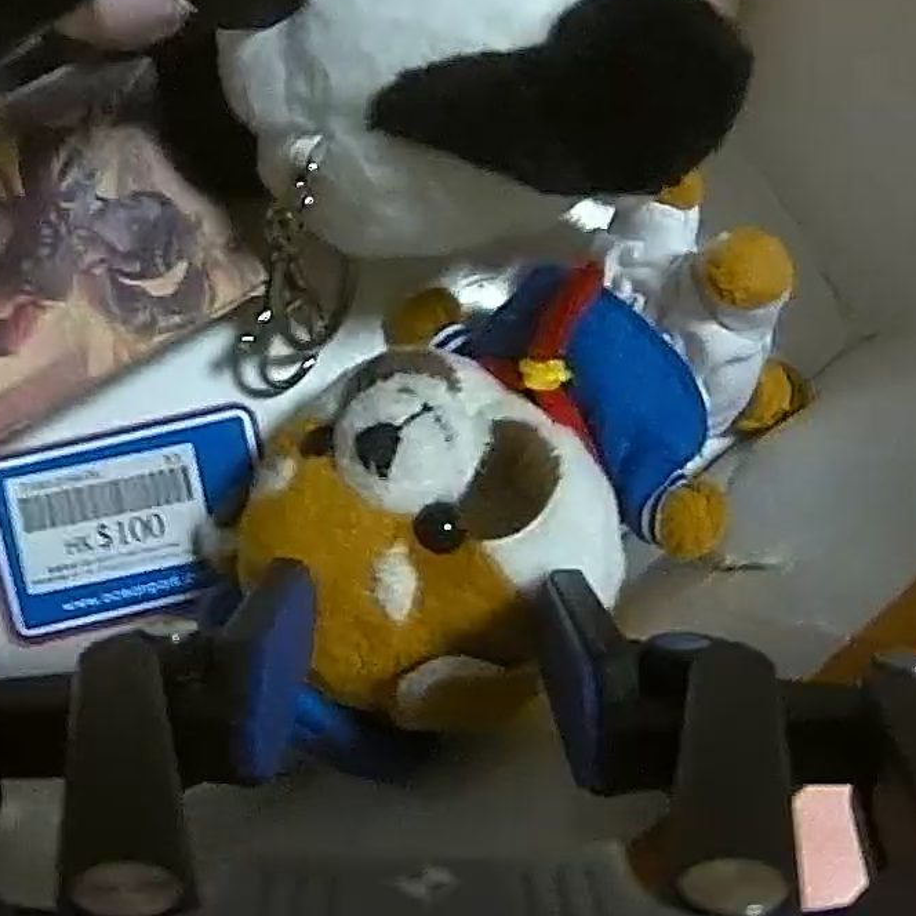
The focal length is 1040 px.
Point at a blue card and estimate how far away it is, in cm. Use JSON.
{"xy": [117, 519], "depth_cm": 19.5}
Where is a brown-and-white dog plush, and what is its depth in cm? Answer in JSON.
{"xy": [435, 533], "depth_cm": 16.1}
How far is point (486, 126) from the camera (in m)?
0.148
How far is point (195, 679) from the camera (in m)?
0.100
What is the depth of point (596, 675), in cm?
10.4
